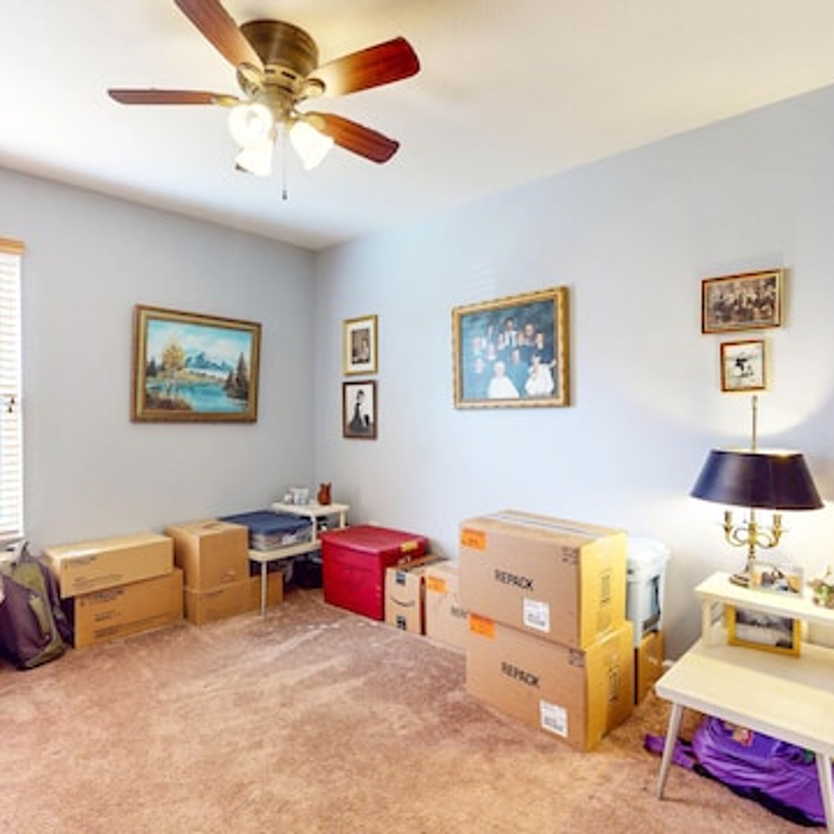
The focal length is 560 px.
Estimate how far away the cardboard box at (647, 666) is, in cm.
247.0
